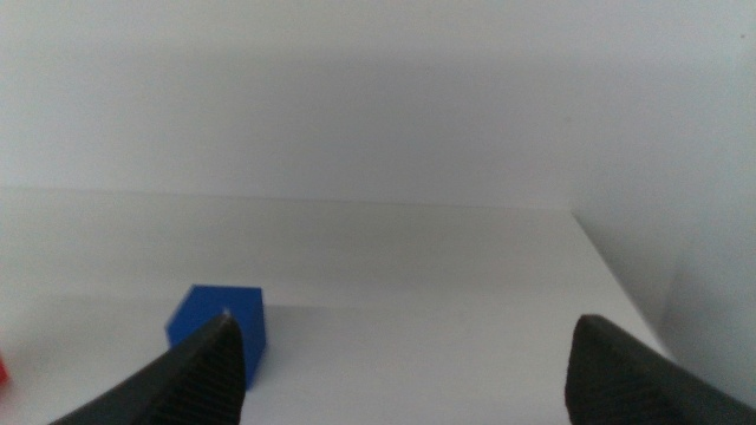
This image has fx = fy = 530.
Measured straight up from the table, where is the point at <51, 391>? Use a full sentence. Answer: Relative to the table, the height of the point at <51, 391> is 0.0 centimetres.
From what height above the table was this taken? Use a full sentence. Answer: The camera is 26.6 centimetres above the table.
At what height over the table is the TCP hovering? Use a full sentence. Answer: The tool tip's height over the table is 18.8 centimetres.
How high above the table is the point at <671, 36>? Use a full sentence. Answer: Measured up from the table, the point at <671, 36> is at 21.0 centimetres.
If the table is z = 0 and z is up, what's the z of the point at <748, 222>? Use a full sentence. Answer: Relative to the table, the height of the point at <748, 222> is 4.3 centimetres.
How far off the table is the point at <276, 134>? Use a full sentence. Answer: Relative to the table, the height of the point at <276, 134> is 8.5 centimetres.
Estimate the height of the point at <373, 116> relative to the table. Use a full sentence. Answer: The point at <373, 116> is 11.2 centimetres above the table.
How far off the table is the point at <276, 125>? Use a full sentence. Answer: The point at <276, 125> is 9.6 centimetres above the table.
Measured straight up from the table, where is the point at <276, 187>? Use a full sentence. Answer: Measured up from the table, the point at <276, 187> is at 1.7 centimetres.
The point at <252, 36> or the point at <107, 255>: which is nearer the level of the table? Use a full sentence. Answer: Of the point at <252, 36> and the point at <107, 255>, the point at <107, 255> is lower.
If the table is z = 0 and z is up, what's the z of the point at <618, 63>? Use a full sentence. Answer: The point at <618, 63> is 18.0 centimetres above the table.
